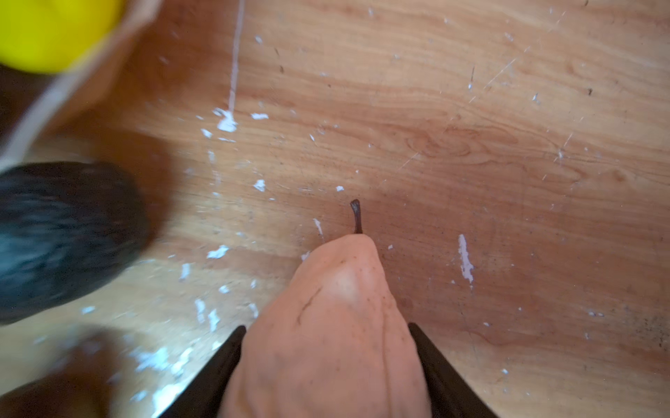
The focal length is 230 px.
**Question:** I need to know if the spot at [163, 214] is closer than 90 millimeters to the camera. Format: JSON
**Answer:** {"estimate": false}

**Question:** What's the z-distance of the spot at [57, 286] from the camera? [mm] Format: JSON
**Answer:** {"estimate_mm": 95}

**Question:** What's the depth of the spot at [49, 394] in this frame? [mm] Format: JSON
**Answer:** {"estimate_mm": 124}

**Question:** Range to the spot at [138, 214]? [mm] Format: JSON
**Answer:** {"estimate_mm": 114}

